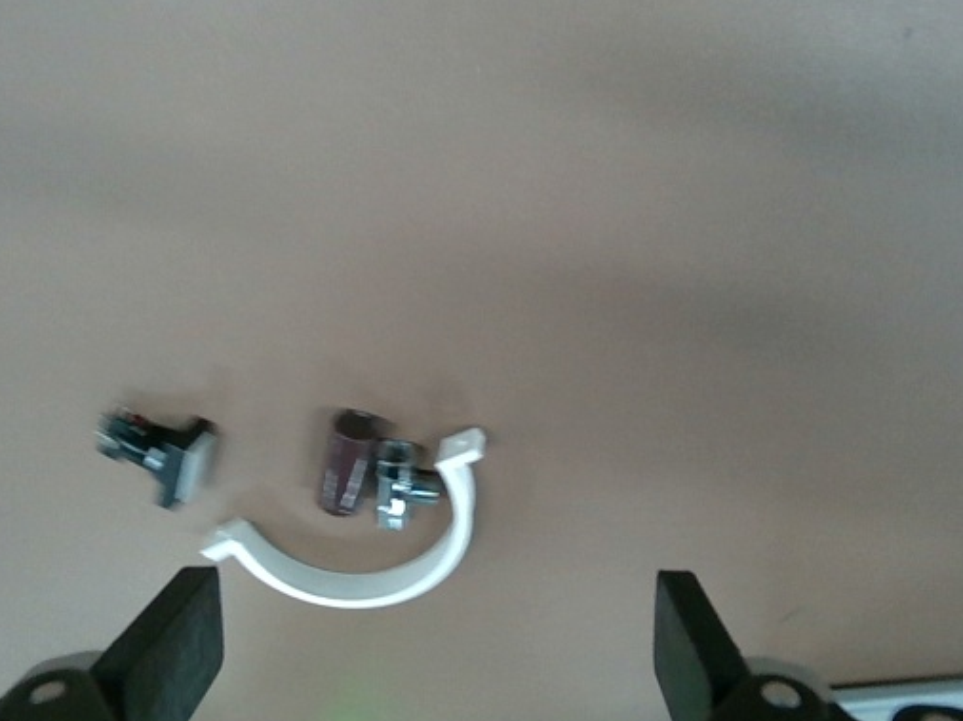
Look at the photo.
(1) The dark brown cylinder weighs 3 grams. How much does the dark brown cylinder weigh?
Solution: The dark brown cylinder weighs 3 grams.
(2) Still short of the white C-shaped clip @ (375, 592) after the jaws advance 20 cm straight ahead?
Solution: Yep
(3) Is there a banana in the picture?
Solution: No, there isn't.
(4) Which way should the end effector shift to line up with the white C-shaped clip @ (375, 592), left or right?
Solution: Left
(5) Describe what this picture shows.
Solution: A curved white piece, a dark brown cylinder and some small black and shiny metal parts lie on a plain beige surface, with two black gripper fingers at the bottom edge.
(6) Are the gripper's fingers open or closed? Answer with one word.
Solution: Open
